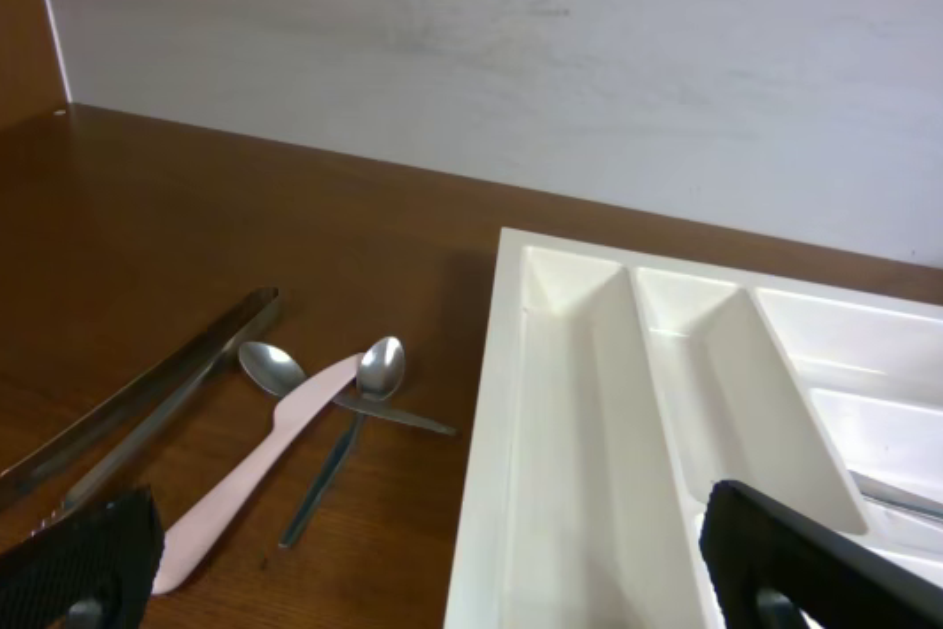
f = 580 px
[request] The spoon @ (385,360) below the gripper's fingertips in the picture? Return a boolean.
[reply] false
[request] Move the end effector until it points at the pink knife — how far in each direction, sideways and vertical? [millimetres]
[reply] left: 106 mm, then down: 125 mm
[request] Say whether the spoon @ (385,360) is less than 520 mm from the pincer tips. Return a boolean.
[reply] true
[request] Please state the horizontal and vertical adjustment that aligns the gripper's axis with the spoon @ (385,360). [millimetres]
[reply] left: 29 mm, then down: 98 mm
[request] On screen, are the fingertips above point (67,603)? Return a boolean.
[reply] true
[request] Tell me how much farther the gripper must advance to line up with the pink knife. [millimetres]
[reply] 111 mm
